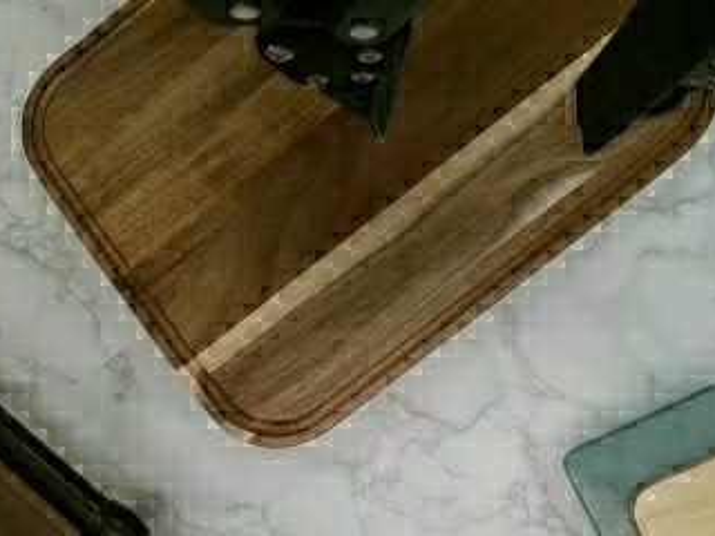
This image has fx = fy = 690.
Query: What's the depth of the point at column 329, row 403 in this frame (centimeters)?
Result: I'd say 43.4 centimeters.
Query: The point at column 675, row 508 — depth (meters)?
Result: Roughly 0.287 meters from the viewpoint.
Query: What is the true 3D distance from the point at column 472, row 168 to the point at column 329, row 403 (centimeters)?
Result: roughly 17.5 centimeters
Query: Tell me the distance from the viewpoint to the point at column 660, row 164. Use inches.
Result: Roughly 17.3 inches.
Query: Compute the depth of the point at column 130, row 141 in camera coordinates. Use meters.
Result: Maybe 0.464 meters.
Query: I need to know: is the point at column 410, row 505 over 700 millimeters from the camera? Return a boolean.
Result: false
